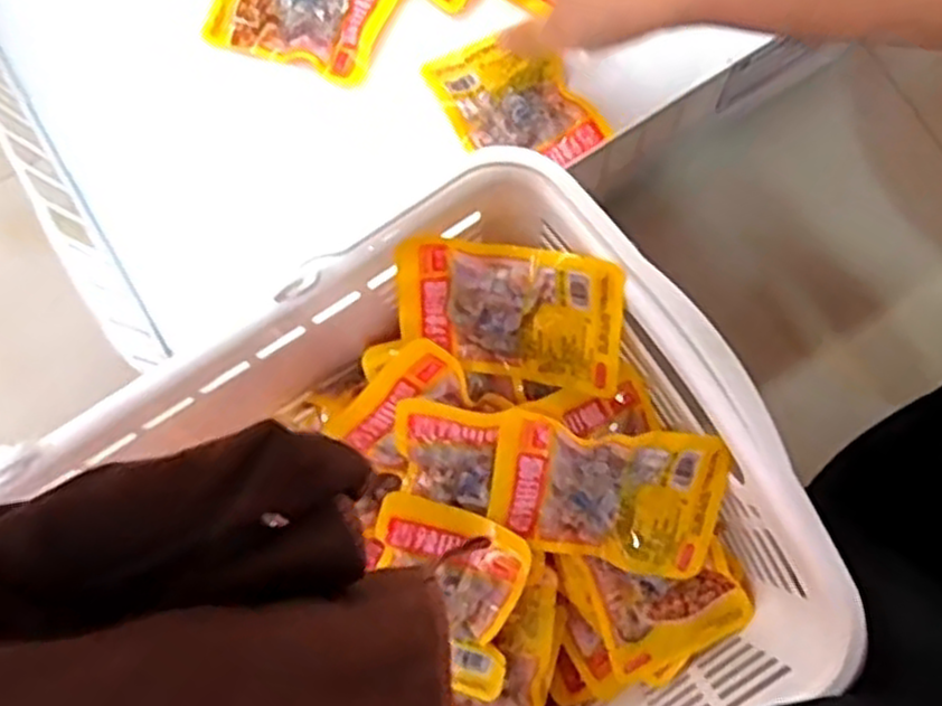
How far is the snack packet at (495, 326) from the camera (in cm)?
44.2
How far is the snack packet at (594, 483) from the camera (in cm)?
43.2
